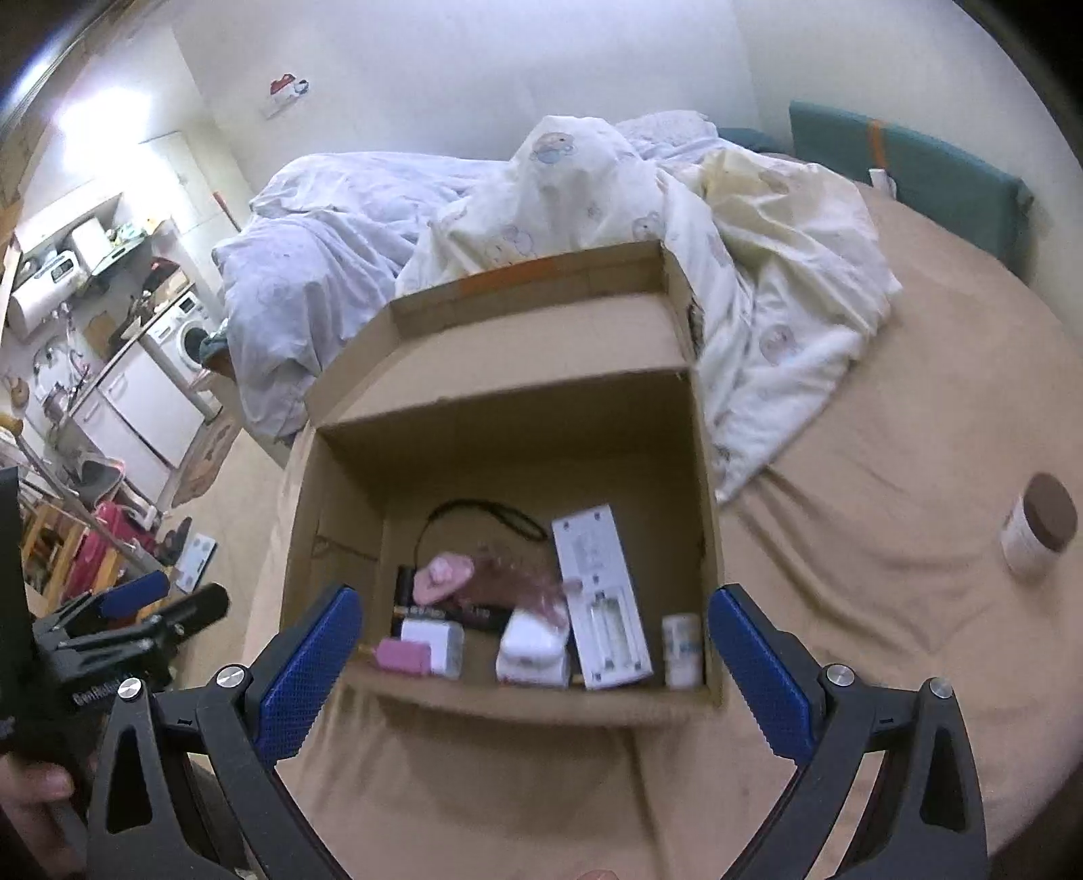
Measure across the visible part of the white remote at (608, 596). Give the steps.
Actual span: about 4.3 cm
Edge pixels: (568, 605), (633, 591)
Apparent span = sqrt((633 - 568)^2 + (605 - 591)^2) = 66 px
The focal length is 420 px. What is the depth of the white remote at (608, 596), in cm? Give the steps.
Depth = focal length * actual span / apparent span = 420 * 4.3 / 66 = 27.4 cm
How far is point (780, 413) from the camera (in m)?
0.31
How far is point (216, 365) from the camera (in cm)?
46.2
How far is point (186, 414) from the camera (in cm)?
198.9
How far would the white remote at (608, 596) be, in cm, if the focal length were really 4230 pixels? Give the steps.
Depth = focal length * actual span / apparent span = 4230 * 4.3 / 66 = 275.6 cm
